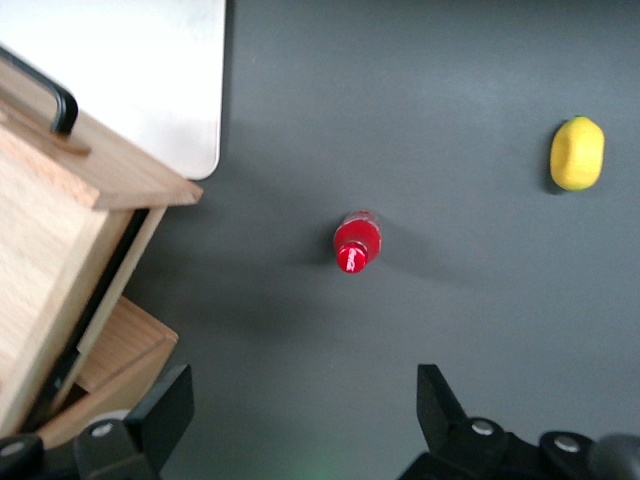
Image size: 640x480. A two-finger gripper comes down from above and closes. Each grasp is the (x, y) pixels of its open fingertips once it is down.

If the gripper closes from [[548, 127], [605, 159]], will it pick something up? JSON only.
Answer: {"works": true}

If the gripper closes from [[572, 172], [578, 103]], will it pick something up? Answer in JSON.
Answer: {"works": false, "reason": "finger_hits_object"}

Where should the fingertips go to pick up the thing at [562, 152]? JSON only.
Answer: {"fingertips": [[540, 152], [607, 154]]}

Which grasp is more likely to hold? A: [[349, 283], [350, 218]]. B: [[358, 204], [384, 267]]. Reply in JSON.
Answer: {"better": "A", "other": "slips"}

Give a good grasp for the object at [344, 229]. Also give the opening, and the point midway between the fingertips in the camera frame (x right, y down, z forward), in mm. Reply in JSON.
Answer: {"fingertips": [[318, 263], [387, 229]], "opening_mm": 76, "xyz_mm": [27, 7, 380]}

